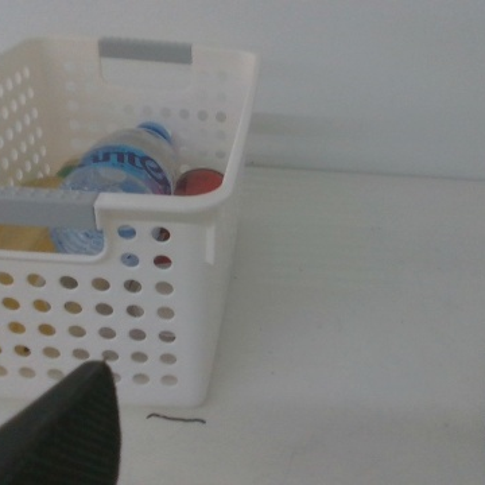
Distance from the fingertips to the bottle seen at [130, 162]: 29 cm.
